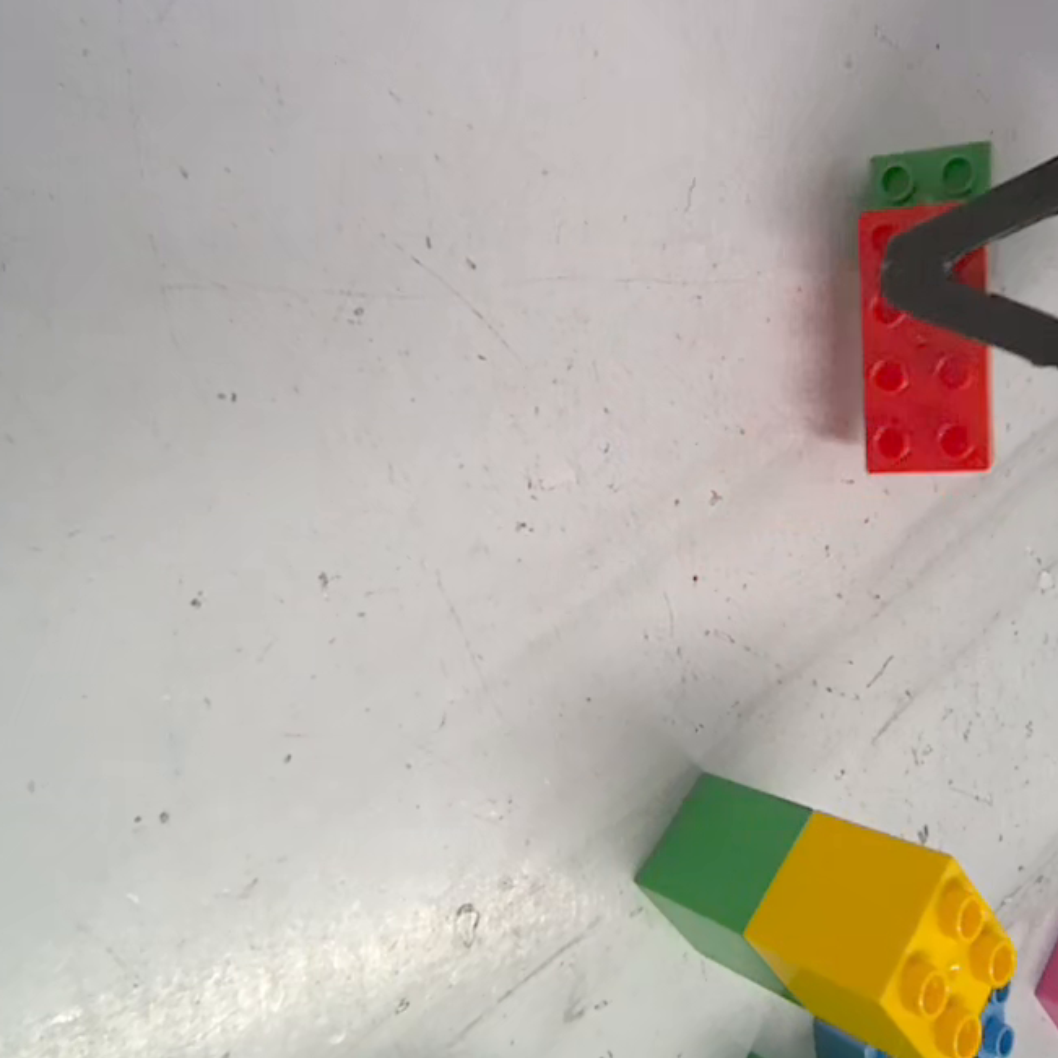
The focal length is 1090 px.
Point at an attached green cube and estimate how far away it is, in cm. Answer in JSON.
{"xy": [930, 174], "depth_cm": 29.8}
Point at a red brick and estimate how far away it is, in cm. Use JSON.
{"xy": [922, 394], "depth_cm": 29.3}
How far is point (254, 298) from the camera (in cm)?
20.4
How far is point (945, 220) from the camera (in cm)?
26.6
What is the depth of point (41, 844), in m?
0.18
